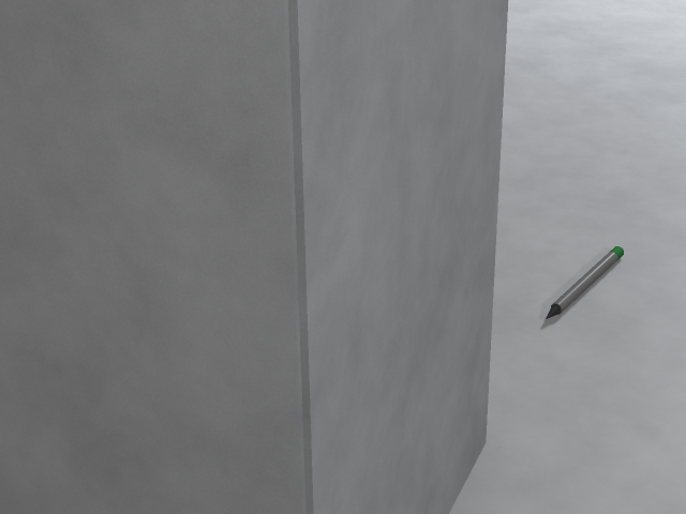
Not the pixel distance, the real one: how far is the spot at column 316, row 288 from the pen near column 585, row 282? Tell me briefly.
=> Looks like 54.5 cm.
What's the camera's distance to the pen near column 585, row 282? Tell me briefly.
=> It's roughly 99.4 cm from the lens.
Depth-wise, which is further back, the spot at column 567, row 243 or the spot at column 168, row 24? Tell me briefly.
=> The spot at column 567, row 243.
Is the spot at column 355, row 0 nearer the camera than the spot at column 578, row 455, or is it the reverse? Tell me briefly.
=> The spot at column 355, row 0 is closest.
